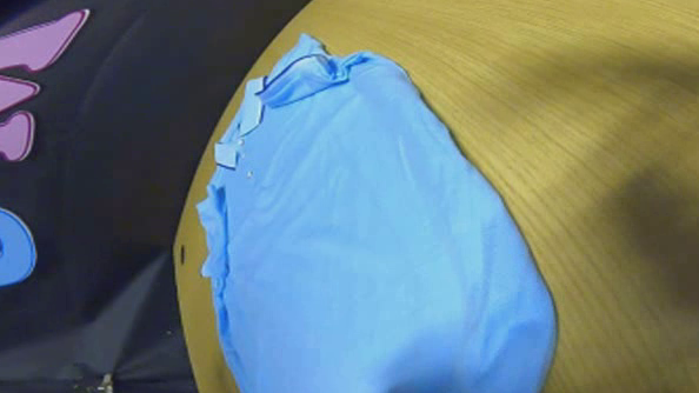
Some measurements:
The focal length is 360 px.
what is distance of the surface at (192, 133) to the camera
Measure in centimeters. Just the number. 63.7
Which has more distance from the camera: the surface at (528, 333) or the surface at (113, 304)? surface at (113, 304)
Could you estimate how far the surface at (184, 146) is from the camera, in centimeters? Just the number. 65.0
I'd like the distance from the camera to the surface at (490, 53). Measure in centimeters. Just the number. 17.6
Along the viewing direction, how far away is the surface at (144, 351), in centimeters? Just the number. 79.6
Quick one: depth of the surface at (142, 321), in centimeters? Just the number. 79.5
